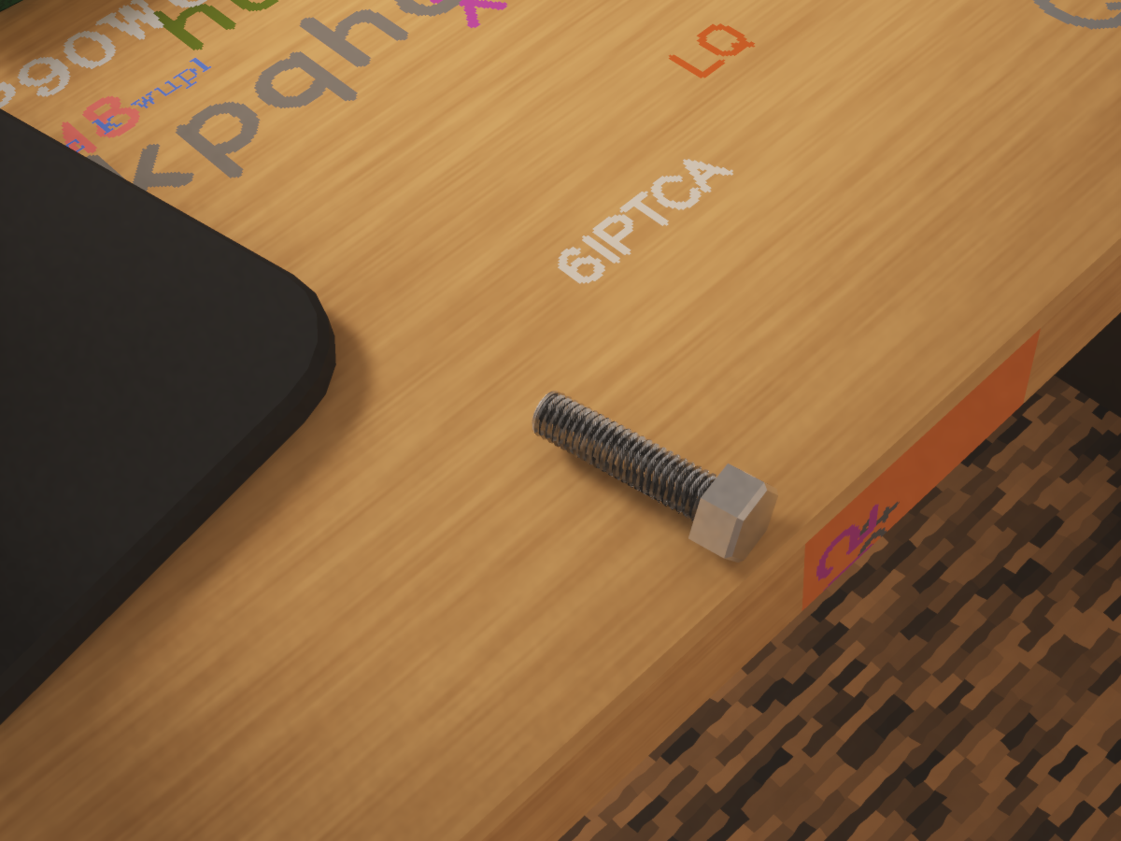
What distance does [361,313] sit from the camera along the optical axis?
0.329 meters

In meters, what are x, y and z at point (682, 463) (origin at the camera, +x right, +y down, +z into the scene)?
(0.023, 0.008, 0.284)

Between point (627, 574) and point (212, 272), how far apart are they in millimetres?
115

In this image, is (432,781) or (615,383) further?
(615,383)

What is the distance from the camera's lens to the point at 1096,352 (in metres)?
1.357

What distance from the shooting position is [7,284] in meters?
0.332

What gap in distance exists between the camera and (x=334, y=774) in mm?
266

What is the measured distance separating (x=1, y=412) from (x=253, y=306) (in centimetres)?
5.5

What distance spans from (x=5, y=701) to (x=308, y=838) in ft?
0.207

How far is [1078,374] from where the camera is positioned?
139.5cm

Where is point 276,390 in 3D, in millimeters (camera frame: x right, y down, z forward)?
(-57, -6, 306)

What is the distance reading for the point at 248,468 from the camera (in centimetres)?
30.2

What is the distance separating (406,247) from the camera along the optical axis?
340 mm

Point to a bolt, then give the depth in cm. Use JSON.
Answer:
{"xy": [663, 477], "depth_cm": 28.2}

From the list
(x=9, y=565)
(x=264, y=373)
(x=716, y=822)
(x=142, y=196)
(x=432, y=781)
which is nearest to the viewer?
(x=432, y=781)

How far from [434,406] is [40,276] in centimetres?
9.5

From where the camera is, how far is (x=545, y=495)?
296mm

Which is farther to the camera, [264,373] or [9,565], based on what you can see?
[264,373]
